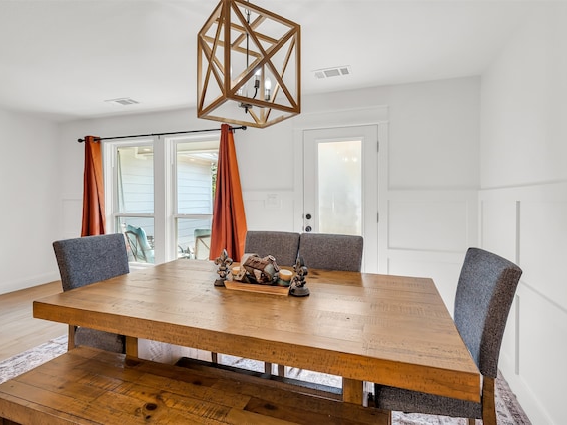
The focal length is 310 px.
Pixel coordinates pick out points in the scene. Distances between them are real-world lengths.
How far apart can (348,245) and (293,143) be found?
1.73 metres

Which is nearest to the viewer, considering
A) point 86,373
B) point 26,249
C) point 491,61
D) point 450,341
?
point 450,341

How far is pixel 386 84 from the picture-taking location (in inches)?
121

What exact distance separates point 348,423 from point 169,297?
3.18 ft

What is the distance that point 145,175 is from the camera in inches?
177

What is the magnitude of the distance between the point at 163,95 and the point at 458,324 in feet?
11.6

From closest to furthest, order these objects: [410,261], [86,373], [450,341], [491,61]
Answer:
[450,341]
[86,373]
[491,61]
[410,261]

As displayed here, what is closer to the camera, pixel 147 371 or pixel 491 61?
pixel 147 371

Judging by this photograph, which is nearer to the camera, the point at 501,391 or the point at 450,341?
the point at 450,341

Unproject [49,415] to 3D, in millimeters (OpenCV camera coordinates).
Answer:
(-831, 723, 1137)

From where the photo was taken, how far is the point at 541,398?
5.41ft

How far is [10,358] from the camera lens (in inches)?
102

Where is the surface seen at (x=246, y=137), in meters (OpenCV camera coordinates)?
(-0.44, -0.90, 3.69)

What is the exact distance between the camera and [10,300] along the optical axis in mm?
4040

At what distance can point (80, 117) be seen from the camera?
458 cm

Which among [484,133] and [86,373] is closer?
[86,373]

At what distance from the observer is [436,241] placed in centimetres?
296

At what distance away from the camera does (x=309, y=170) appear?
340 cm

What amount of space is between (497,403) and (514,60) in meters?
2.33

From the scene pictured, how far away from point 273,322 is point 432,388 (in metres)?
0.58

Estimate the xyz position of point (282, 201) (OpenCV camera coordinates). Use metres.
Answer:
(-0.01, -0.13, 3.54)

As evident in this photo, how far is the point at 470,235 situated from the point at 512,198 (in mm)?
872

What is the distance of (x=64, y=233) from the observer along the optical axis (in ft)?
16.2
